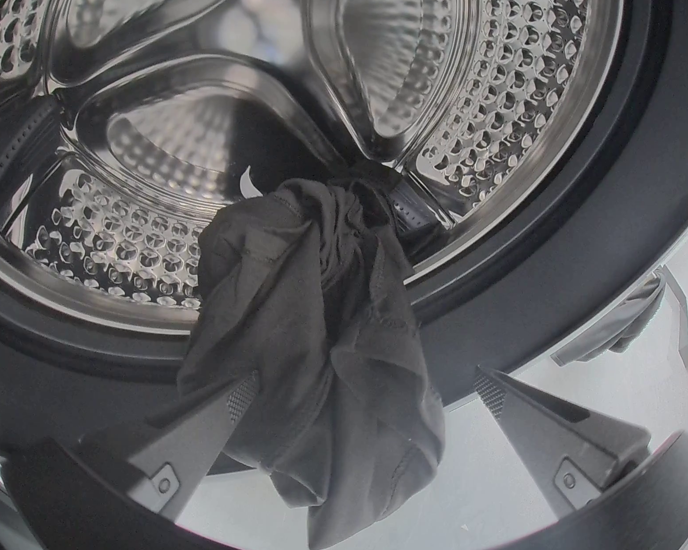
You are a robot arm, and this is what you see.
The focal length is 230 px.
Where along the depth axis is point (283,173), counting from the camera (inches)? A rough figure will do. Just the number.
11

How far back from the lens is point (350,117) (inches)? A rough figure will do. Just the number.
9

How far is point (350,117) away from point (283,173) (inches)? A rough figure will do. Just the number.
5

